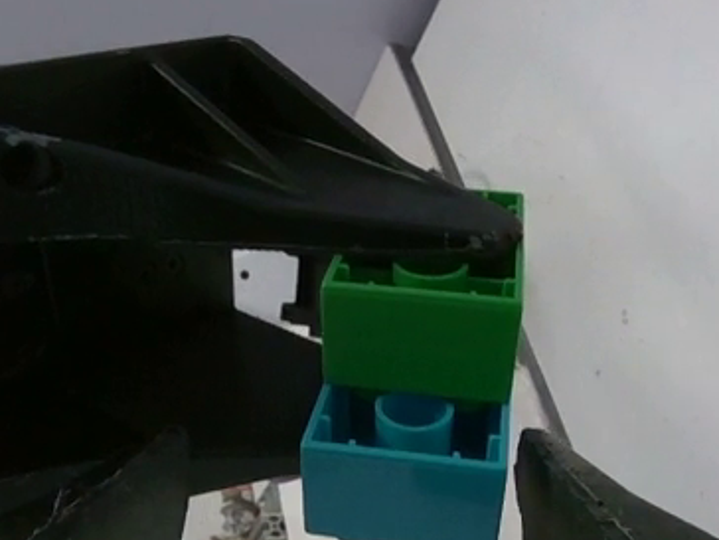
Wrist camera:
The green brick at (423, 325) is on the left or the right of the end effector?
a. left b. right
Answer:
b
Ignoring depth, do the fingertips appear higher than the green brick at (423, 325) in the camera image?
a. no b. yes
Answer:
a
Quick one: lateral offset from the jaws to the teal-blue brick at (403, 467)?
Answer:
0.009 meters right.
